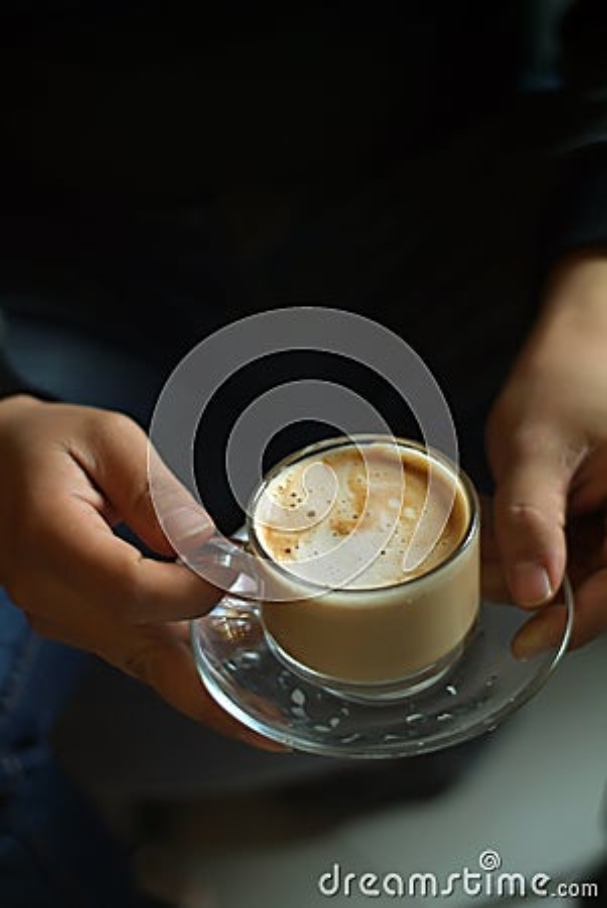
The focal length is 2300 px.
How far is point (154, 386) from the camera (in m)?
1.016
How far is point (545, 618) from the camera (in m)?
0.861
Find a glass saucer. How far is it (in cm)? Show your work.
Location: (370, 719)
Edge pixels: (204, 683), (539, 687)
Size in the image = √((539 − 204)² + (687 − 683)²) = 335 px
Physical size ≈ 12.4 cm
Distance = focal length × physical size / size in the image = 2300 × 12.4 / 335 = 85.1 cm
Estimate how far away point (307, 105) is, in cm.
100.5
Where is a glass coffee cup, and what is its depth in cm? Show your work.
Location: (361, 563)
Edge pixels: (339, 438), (386, 697)
Size in the image = √((386 − 339)² + (697 − 438)²) = 263 px
Physical size ≈ 9.5 cm
Distance = focal length × physical size / size in the image = 2300 × 9.5 / 263 = 83.1 cm
